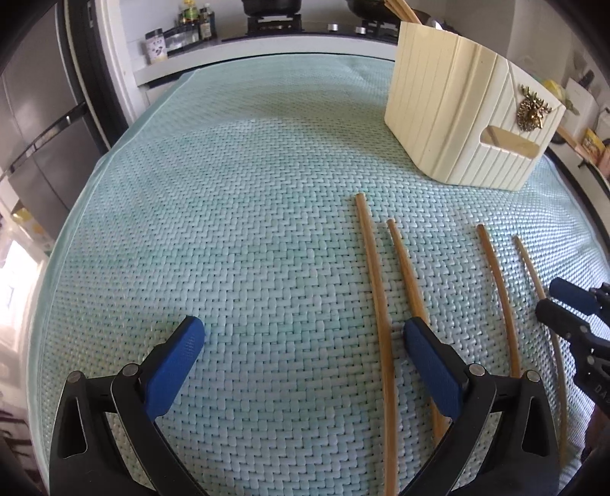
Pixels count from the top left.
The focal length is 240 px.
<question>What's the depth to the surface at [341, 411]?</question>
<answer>about 8.9 cm</answer>
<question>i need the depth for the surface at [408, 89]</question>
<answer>about 16.2 cm</answer>
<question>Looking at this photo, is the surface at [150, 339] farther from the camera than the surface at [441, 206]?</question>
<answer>no</answer>
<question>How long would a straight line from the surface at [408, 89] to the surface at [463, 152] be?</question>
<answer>about 8.0 cm</answer>
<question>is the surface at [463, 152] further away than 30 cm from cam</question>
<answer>no</answer>
